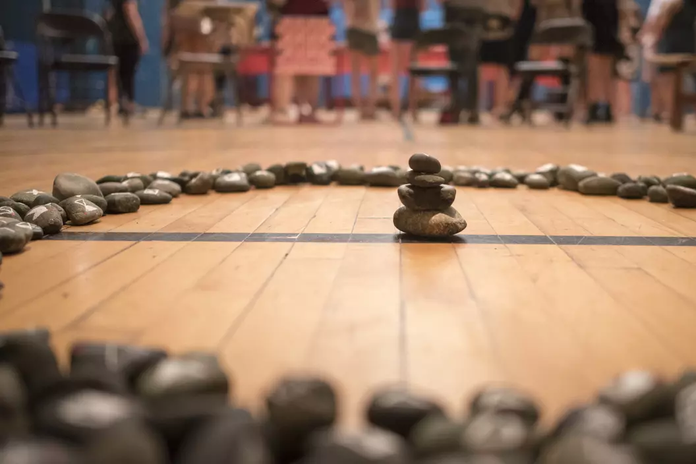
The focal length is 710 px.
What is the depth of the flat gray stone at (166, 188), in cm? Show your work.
Endpoints: (151, 182), (181, 192)
Actual size ~ 11.1 cm
Apparent size = sqrt((181 - 151)**2 + (192 - 182)**2) = 32 px
Distance from the camera = focal length * actual size / apparent size = 710 * 11.1 / 32 = 246.3 cm
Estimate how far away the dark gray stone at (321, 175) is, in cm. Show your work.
Endpoints: (306, 174), (332, 174)
Actual size ~ 10.3 cm
Apparent size = 332 - 306 = 26 px
Distance from the camera = focal length * actual size / apparent size = 710 * 10.3 / 26 = 281.3 cm
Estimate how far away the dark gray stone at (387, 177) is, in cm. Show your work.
Endpoints: (364, 176), (405, 176)
Actual size ~ 16.1 cm
Apparent size = 405 - 364 = 41 px
Distance from the camera = focal length * actual size / apparent size = 710 * 16.1 / 41 = 278.8 cm
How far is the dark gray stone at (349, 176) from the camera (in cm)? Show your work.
Endpoints: (333, 176), (364, 176)
Actual size ~ 12.2 cm
Apparent size = 364 - 333 = 31 px
Distance from the camera = focal length * actual size / apparent size = 710 * 12.2 / 31 = 279.4 cm
